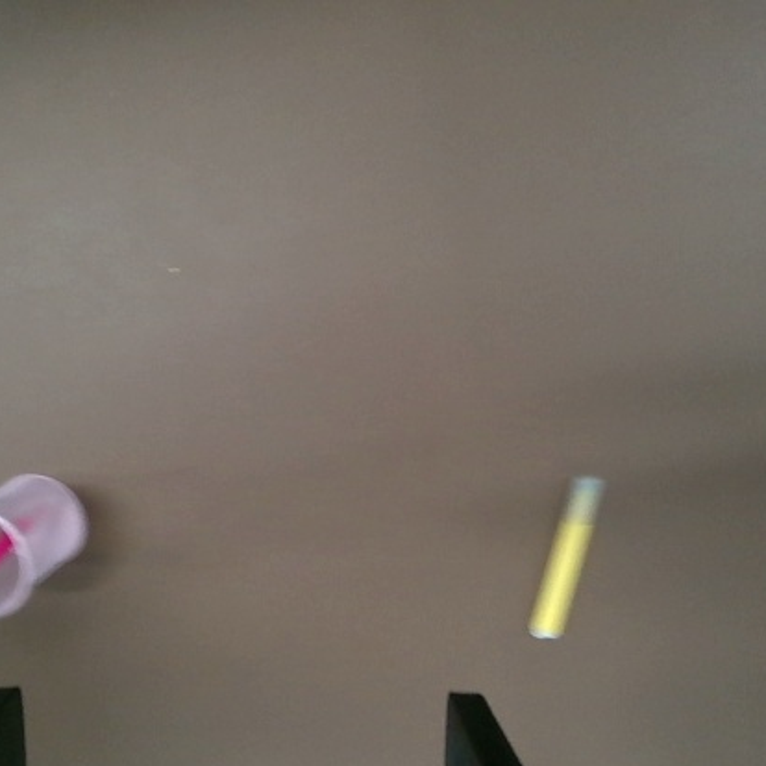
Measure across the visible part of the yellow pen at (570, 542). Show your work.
Physical size ~ 13.5 cm
Edge pixels: (543, 638), (590, 476)
Size in pixels = sqrt((590 - 543)**2 + (638 - 476)**2) = 169 px
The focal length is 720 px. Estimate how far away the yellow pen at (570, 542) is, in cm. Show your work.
Depth = focal length * physical size / size in pixels = 720 * 13.5 / 169 = 57.5 cm
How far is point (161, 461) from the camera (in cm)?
59.6
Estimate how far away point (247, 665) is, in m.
0.62
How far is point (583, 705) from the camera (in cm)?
58.0
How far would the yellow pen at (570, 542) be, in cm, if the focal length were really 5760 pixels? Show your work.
Depth = focal length * physical size / size in pixels = 5760 * 13.5 / 169 = 460.1 cm
